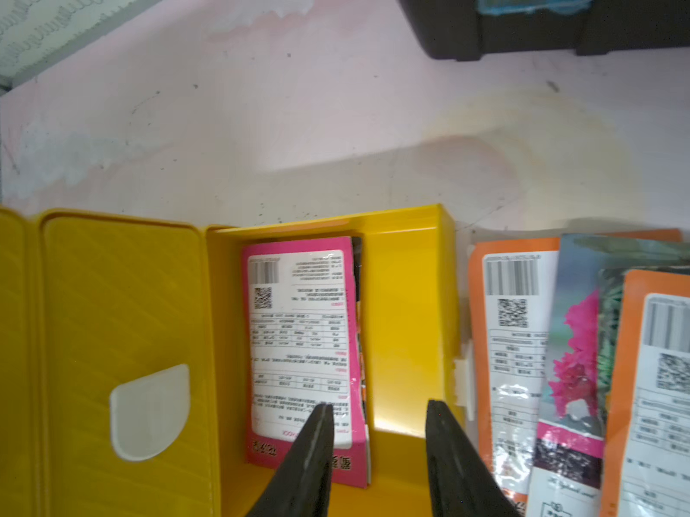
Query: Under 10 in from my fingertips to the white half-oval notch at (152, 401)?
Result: yep
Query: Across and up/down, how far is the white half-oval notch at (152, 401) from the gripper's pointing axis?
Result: left 4.4 in, down 1.5 in
